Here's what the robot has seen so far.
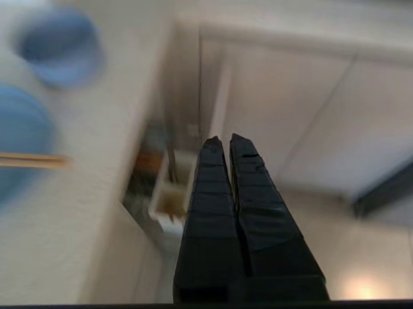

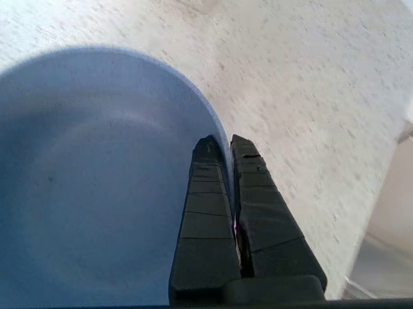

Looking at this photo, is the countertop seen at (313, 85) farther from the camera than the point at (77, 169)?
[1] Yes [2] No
[1]
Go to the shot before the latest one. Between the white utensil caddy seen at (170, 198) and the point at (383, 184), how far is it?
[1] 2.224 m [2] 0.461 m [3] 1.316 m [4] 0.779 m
[4]
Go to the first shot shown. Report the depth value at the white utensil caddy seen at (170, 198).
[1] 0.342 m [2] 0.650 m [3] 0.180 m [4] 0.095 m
[2]
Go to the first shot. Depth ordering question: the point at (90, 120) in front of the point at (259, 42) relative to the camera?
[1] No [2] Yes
[2]
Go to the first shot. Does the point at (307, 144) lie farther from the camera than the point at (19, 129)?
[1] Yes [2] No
[1]
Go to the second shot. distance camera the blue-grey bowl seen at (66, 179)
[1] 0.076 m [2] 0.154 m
[2]
